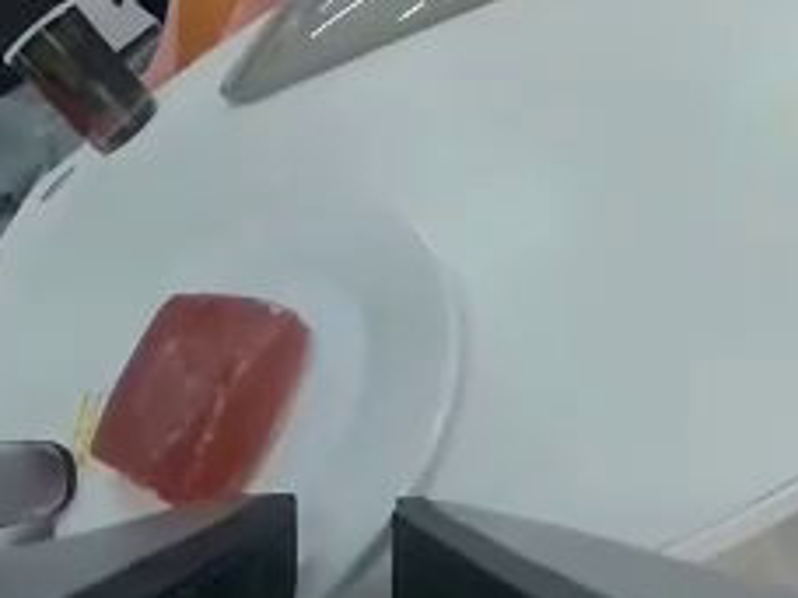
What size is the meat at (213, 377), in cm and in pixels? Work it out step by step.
Actual size ≈ 6.2 cm
Edge pixels: (155, 494), (254, 297)
Apparent size = √((254 - 155)² + (494 - 297)²) = 220 px
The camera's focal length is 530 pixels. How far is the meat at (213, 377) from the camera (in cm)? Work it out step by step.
Depth = focal length × actual size / apparent size = 530 × 6.2 / 220 = 14.9 cm
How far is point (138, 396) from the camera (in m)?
0.150
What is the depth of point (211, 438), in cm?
13.4
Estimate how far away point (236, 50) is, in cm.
52.1
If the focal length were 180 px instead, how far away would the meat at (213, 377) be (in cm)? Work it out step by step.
Depth = focal length × actual size / apparent size = 180 × 6.2 / 220 = 5.1 cm
